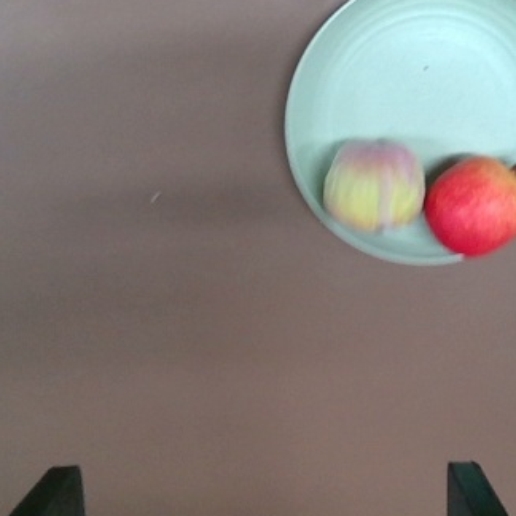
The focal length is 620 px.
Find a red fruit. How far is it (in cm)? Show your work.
Location: (478, 207)
Endpoints: (475, 256), (480, 157)
Span in pixels = sqrt((480 - 475)**2 + (256 - 157)**2) = 99 px
True span ~ 7.4 cm
Distance from the camera = focal length * true span / span in pixels = 620 * 7.4 / 99 = 46.3 cm
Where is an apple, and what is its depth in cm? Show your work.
Location: (375, 183)
Endpoints: (324, 186), (424, 186)
Span in pixels = 424 - 324 = 100 px
True span ~ 7.5 cm
Distance from the camera = focal length * true span / span in pixels = 620 * 7.5 / 100 = 46.5 cm
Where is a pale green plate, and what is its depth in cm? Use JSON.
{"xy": [441, 62], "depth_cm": 47.4}
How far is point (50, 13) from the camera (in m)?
0.489
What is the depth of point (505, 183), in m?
0.446
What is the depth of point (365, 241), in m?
0.522
